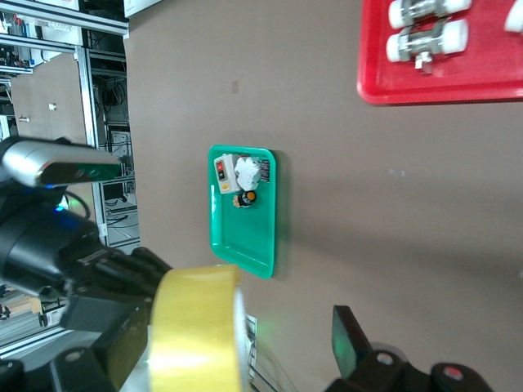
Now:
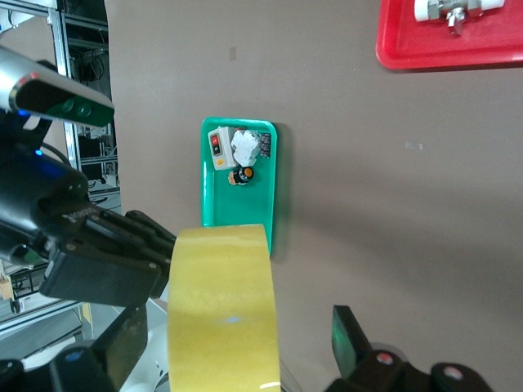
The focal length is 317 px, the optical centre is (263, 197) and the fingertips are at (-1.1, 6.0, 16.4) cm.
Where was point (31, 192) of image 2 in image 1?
[53, 244]
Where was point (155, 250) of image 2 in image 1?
[152, 284]
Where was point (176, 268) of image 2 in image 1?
[159, 306]
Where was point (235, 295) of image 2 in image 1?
[203, 327]
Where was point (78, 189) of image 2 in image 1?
[90, 236]
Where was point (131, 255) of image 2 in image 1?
[132, 291]
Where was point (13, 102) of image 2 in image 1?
[38, 180]
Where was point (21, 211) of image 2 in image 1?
[46, 259]
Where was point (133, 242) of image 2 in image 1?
[134, 280]
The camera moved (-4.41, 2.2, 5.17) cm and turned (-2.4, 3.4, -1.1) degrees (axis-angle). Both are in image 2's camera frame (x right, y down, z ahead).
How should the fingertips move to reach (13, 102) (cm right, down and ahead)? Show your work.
Match in image 1: (38, 180)
Lens distortion: small
With the camera's turn undone = (38, 180) rotated by (2.4, -3.4, 1.1) degrees = (8, 161)
Disparity in y = 161 - 102 = 59 px
Pixels from centre = 161 - 197 = -36 px
Depth = (focal length × move down - pixels from centre × move ahead) / disparity = (317 × 2.2 - (-36) × 5.17) / 59 = (697.4 - (-186.12)) / 59 = 883.52 / 59 = 15.0 cm
Right of the camera ≈ -12.0 cm
Down from the camera ≈ -4.5 cm
From the fingertips = (right, down, depth) - fingertips = (-12.0, -4.5, 15.0) - (-1.1, 6.0, 16.4) = (-10.9, -10.5, -1.4) cm
Would the fingertips close on that exact spot? no
